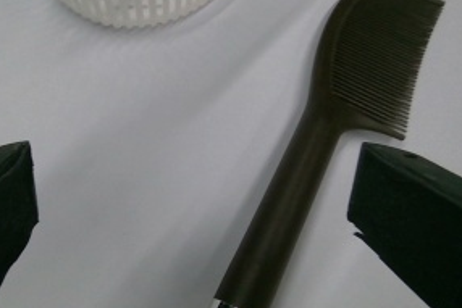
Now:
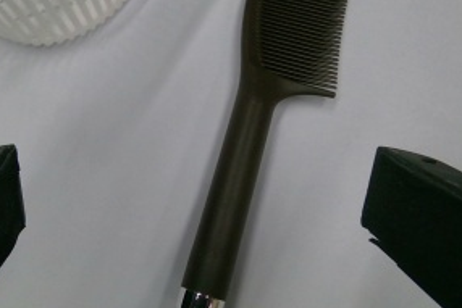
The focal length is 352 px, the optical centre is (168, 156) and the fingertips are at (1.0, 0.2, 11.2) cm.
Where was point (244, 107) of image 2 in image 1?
[311, 126]
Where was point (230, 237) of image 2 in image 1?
[278, 254]
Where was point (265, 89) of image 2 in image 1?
[334, 114]
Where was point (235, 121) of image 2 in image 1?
[298, 139]
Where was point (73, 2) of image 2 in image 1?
out of view
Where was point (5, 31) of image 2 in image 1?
[76, 5]
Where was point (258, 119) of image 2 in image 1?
[325, 140]
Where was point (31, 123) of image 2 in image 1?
[78, 105]
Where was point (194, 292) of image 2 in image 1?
[230, 306]
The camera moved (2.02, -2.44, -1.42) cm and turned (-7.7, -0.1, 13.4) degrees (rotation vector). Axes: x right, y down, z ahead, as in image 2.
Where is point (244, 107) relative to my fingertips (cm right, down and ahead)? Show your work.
Same point in image 1: (311, 126)
Lens distortion: small
Without the rotation = (311, 126) rotated by (7.7, 0.1, -13.4) degrees = (299, 44)
Disparity in y = 44 − 107 = -63 px
Pixels from centre = 44 − 156 = -112 px
Depth = (focal length × move down − pixels from centre × move ahead) ÷ disparity = (352 × (-2.44) − (-112) × (-1.42)) ÷ (-63) = (-858.88 − 159.04) ÷ (-63) = -1017.92 ÷ (-63) = 16.2 cm
Right of the camera = (x − centre x) × depth ÷ focal length = (244 − 168) × 16.2 ÷ 352 = 3.5 cm
Down from the camera = (y − centre y) × depth ÷ focal length = (107 − 156) × 16.2 ÷ 352 = -2.3 cm
Offset = (right, down, depth) − fingertips = (3.5, -2.3, 16.2) − (1.0, 0.2, 11.2) = (2.5, -2.5, 5.0) cm
Between the fingers? no
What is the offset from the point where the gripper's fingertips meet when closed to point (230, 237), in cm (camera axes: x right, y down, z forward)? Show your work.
Same point in image 1: (278, 254)
Lens distortion: small
Without the rotation = (278, 254) rotated by (7.7, 0.1, -13.4) degrees = (290, 178)
Disparity in x = 290 − 230 = 60 px
Pixels from centre = 290 − 168 = 122 px
Depth = (focal length × move right − pixels from centre × move ahead) ÷ disparity = (352 × 2.02 − 122 × (-1.42)) ÷ 60 = (711.04 − (-173.24)) ÷ 60 = 884.28 ÷ 60 = 14.7 cm
Right of the camera = (x − centre x) × depth ÷ focal length = (230 − 168) × 14.7 ÷ 352 = 2.6 cm
Down from the camera = (y − centre y) × depth ÷ focal length = (237 − 156) × 14.7 ÷ 352 = 3.4 cm
Offset = (right, down, depth) − fingertips = (2.6, 3.4, 14.7) − (1.0, 0.2, 11.2) = (1.6, 3.2, 3.5) cm
Between the fingers? no
